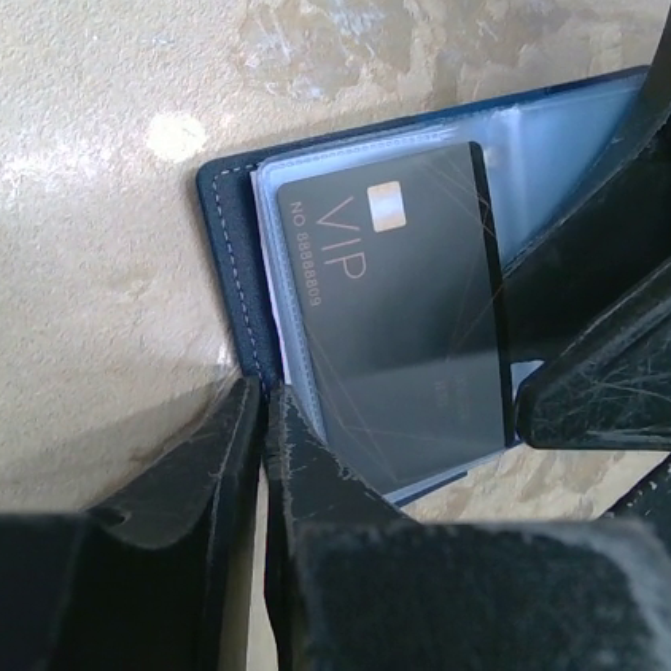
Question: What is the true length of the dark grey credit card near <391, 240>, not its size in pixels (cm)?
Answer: It measures roughly 8.4 cm.

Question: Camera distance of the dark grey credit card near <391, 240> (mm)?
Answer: Its depth is about 152 mm.

